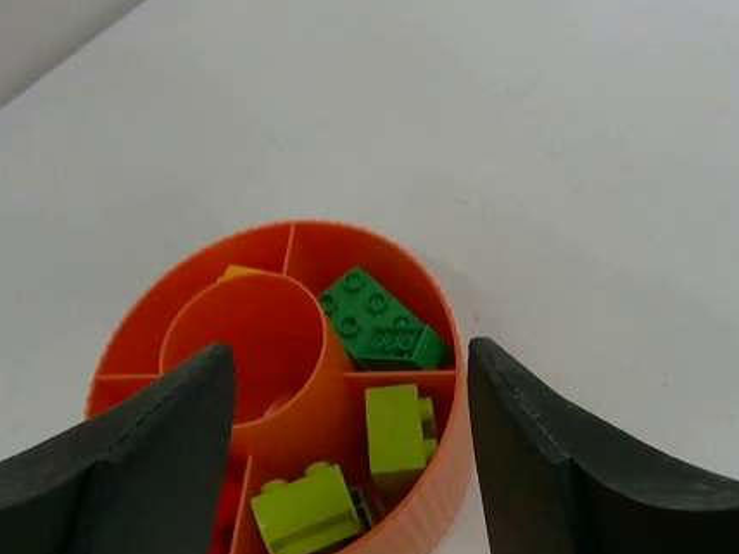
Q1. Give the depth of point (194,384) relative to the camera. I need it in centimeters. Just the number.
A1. 11.7

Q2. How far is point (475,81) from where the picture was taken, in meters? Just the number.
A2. 0.461

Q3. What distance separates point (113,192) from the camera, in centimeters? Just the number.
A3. 47.9

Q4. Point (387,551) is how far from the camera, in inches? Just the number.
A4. 9.4

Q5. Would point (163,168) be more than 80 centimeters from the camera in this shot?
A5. No.

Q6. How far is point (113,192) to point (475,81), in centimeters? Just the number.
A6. 26.3

